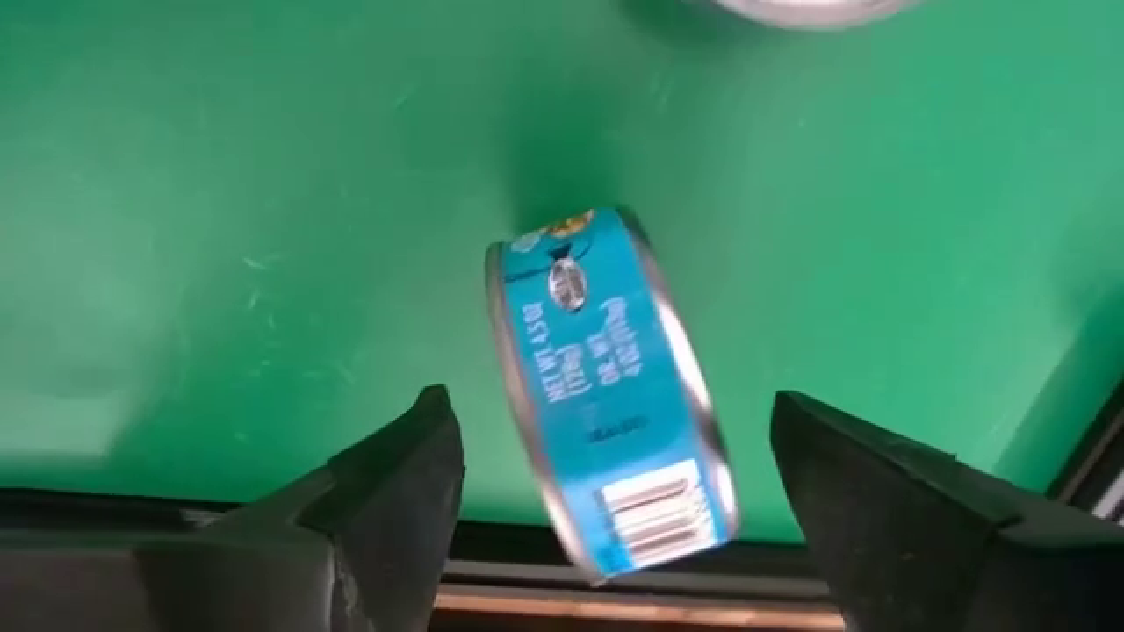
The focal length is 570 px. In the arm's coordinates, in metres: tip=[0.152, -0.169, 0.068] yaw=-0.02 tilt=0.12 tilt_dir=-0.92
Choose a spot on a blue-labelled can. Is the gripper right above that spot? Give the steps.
Blue-labelled can: pixel (605, 413)
Spot straight below the gripper: (624, 415)
Error right in the picture ~ -0.005 m
Error up in the picture ~ 0.006 m
Picture right, in the arm's axes = (cos(yaw), sin(yaw)) = (cos(-0.02), sin(-0.02)) = (1.000, -0.020)
Picture up, in the arm's axes = (-sin(yaw), cos(yaw)) = (0.020, 1.000)
Move = error right * picture right + error up * picture up = -0.005 * (1.000, -0.020) + 0.006 * (0.020, 1.000) = (-0.005, 0.006) m
Goal = tip + move = (0.152, -0.169) + (-0.005, 0.006) = (0.147, -0.163) m
Length of the move = sqrt((-0.005)**2 + 0.006**2) = 0.008 m
Lined up (within 0.02 m)? 0.008 < 0.02, so yes
